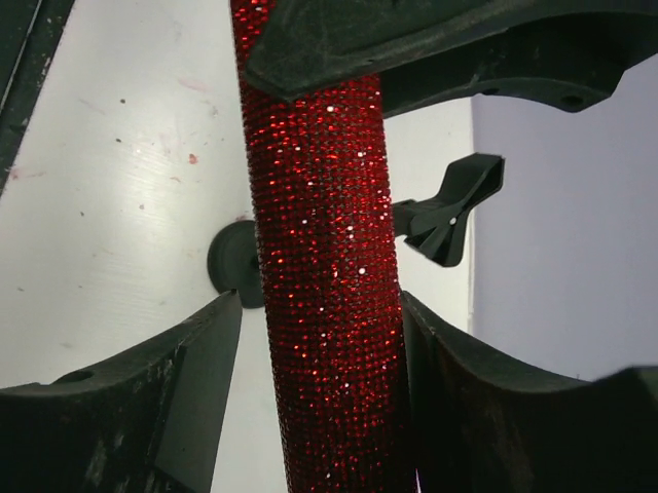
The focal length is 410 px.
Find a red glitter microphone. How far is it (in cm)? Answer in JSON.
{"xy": [316, 151], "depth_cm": 9.6}
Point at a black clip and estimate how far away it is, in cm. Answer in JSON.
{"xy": [433, 223], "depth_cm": 24.9}
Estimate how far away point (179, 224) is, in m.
0.461
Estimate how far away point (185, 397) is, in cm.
6.3
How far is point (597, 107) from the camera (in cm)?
67.5
